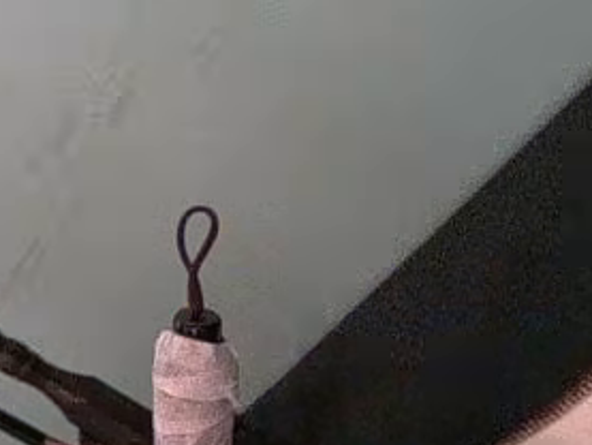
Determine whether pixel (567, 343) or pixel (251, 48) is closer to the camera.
pixel (567, 343)
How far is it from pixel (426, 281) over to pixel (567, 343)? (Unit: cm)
10.8
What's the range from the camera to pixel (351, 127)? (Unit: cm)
41.9
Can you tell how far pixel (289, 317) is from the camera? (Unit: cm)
47.5
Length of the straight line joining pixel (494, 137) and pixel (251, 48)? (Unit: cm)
12.3
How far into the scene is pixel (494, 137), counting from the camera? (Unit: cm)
42.3
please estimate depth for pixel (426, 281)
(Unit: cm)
42.0
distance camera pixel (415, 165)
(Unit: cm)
43.0
